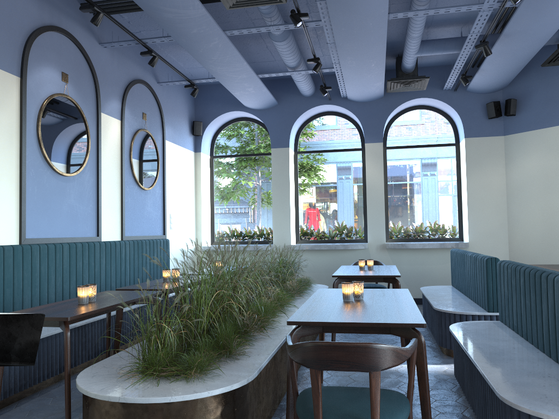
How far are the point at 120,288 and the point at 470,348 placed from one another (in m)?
2.82

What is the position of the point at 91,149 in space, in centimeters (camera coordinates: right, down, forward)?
(-215, -69, 553)

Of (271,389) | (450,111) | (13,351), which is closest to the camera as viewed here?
(13,351)

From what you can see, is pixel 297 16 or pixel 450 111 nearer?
pixel 297 16

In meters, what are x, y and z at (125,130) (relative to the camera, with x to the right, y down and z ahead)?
(-2.01, -1.03, 6.30)

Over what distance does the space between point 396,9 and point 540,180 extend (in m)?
3.44

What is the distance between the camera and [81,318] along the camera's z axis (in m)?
3.13

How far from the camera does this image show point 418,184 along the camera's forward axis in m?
8.42

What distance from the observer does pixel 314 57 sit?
620 cm

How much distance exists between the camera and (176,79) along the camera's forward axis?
7996mm

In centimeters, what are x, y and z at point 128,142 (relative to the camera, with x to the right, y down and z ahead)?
(-199, -88, 636)

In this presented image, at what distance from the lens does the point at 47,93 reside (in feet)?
15.8

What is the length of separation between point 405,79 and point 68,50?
4.59 metres

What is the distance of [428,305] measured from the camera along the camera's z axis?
5.56m

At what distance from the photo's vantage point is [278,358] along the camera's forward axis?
3.35m

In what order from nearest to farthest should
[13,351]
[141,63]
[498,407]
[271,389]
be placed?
[13,351], [498,407], [271,389], [141,63]

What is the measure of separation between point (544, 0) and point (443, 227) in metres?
4.33

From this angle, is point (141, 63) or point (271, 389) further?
point (141, 63)

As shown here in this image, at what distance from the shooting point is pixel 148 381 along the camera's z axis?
8.05 feet

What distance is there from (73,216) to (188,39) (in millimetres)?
2306

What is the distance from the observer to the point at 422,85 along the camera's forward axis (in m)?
7.48

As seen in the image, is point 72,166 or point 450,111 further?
point 450,111

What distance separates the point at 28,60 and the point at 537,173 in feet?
22.5
